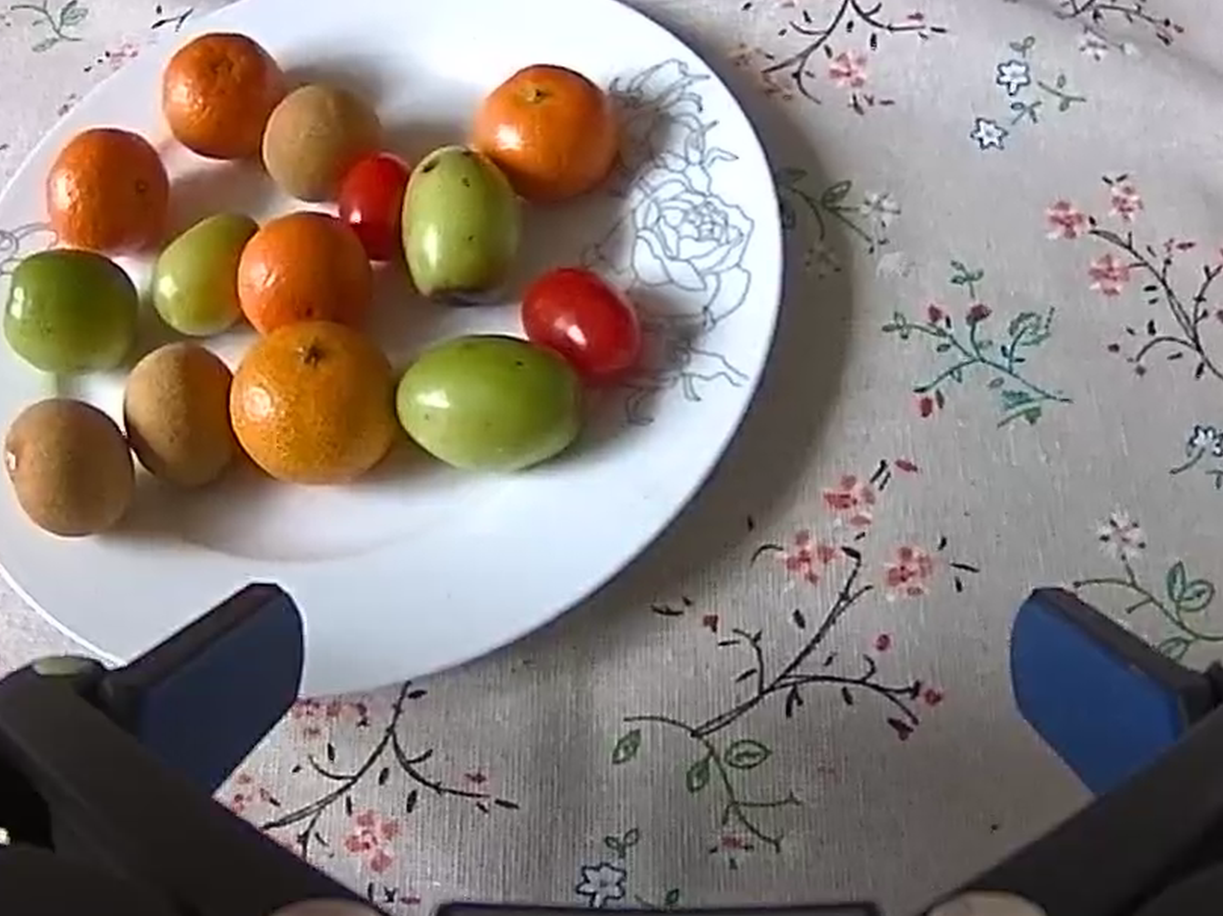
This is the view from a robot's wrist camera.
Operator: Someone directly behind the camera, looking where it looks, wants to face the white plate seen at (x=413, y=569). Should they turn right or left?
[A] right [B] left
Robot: [B] left
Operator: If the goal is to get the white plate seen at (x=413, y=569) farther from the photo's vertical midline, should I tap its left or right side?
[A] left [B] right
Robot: [B] right
